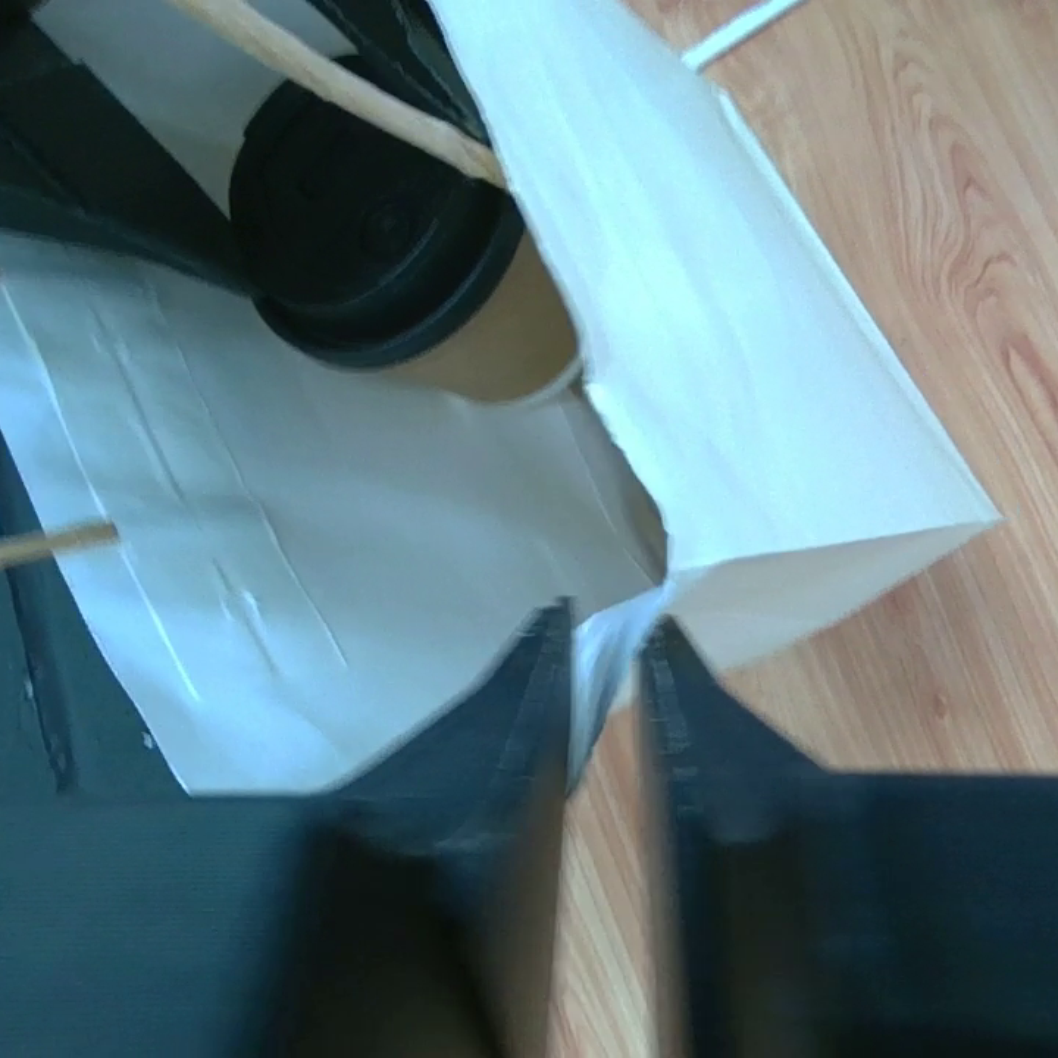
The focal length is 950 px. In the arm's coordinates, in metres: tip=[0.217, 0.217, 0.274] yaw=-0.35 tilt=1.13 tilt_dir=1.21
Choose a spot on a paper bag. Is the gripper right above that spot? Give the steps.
Paper bag: pixel (130, 357)
Where the gripper would land: (589, 718)
Error right in the image ≈ -0.119 m
Error up in the image ≈ 0.081 m
Image right, in the arm's axes = (cos(yaw), sin(yaw)) = (cos(-0.35), sin(-0.35)) = (0.939, -0.343)
Image up, in the arm's axes = (-sin(yaw), cos(yaw)) = (0.343, 0.939)
Move = error right × image right + error up × image up = -0.119 × (0.939, -0.343) + 0.081 × (0.343, 0.939) = (-0.084, 0.117) m
Goal = tip + move = (0.217, 0.217) + (-0.084, 0.117) = (0.133, 0.334) m
Distance to move = √((-0.084)² + 0.117²) = 0.144 m
Lined up (within 0.02 m)? 0.144 ≥ 0.02, so no
